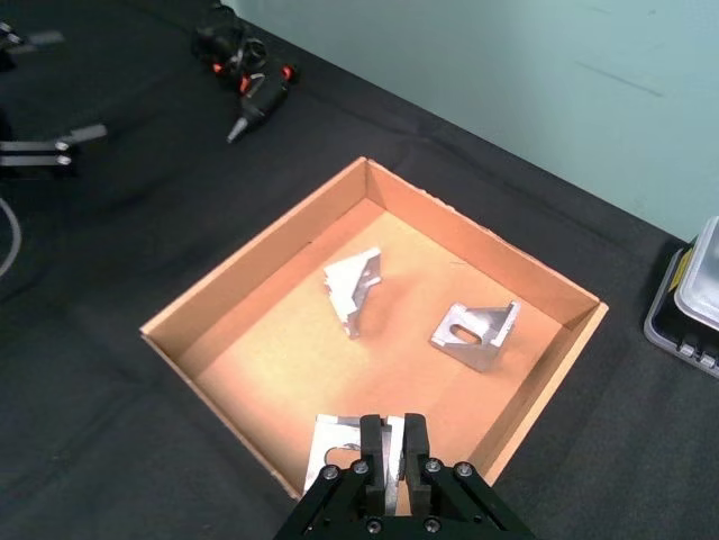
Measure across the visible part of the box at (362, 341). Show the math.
Physical span ≈ 20.1 cm
Edge pixels: (233, 254), (517, 445)
Span in pixels = √((517 − 233)² + (445 − 254)²) = 342 px
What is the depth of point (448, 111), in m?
0.756
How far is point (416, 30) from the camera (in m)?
0.696
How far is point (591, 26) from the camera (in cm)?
52.7
